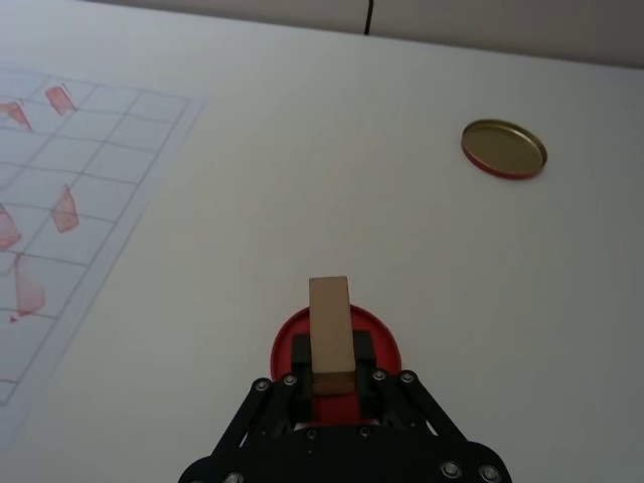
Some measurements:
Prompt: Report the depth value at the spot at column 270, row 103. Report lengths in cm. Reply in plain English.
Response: The depth of the spot at column 270, row 103 is 31.6 centimeters.

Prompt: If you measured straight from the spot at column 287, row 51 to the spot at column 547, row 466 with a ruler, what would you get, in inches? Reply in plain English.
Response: The real-world distance between the spot at column 287, row 51 and the spot at column 547, row 466 is approximately 14.0 inches.

